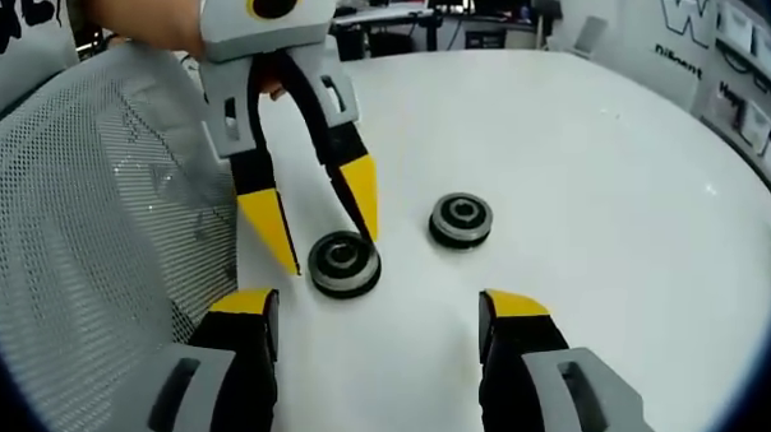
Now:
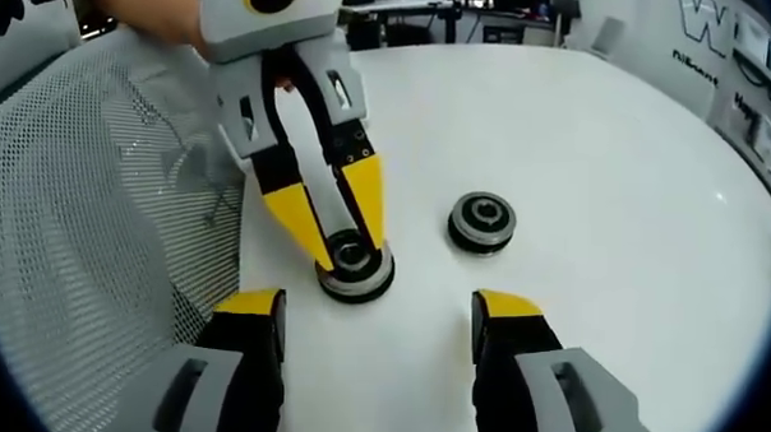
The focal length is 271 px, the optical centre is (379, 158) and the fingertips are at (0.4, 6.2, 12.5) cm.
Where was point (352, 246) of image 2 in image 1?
[342, 246]
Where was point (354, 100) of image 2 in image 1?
[347, 104]
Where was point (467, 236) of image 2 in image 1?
[447, 233]
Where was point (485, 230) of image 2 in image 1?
[463, 227]
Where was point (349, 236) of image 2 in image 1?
[338, 237]
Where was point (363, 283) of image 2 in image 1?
[352, 279]
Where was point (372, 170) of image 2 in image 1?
[367, 168]
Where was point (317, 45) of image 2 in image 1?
[310, 51]
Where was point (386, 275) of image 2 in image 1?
[373, 271]
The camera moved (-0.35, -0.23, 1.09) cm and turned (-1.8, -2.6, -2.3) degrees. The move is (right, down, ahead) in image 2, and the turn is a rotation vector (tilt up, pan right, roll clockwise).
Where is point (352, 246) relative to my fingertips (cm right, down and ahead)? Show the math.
In image 1: (342, 246)
Lens distortion: small
Corrected for the turn = (342, 246) rotated by (1.8, 2.6, 2.3) degrees = (351, 235)
Parallax in y = 235 - 246 = -11 px
Pixels from centre = 235 - 158 = 77 px
Depth = (focal length * move down - pixels from centre * move ahead) / parallax = (271 * (-0.23) - 77 * 1.09) / (-11) = (-62.33 - 83.93) / (-11) = -146.26 / (-11) = 13.3 cm
Right of the camera ≈ -1.4 cm
Down from the camera ≈ 4.5 cm
Offset = (right, down, depth) - fingertips = (-1.4, 4.5, 13.3) - (0.4, 6.2, 12.5) = (-1.8, -1.7, 0.8) cm
Would the fingertips close on that exact spot? maybe
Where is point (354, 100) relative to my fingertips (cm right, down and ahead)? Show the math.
In image 1: (347, 104)
Lens distortion: small
Corrected for the turn = (347, 104) rotated by (1.8, 2.6, 2.3) degrees = (362, 94)
Parallax in x = 362 - 354 = 8 px, too small to triangulate
Depth by eye ≈ 14.6 cm
Right of the camera = (x - centre x) * depth / focal length = (354 - 379) * 14.6 / 271 = -1.3 cm
Down from the camera = (y - centre y) * depth / focal length = (100 - 158) * 14.6 / 271 = -3.1 cm
Offset = (right, down, depth) - fingertips = (-1.3, -3.1, 14.6) - (0.4, 6.2, 12.5) = (-1.7, -9.3, 2.1) cm
Would the fingertips close on that exact spot? no
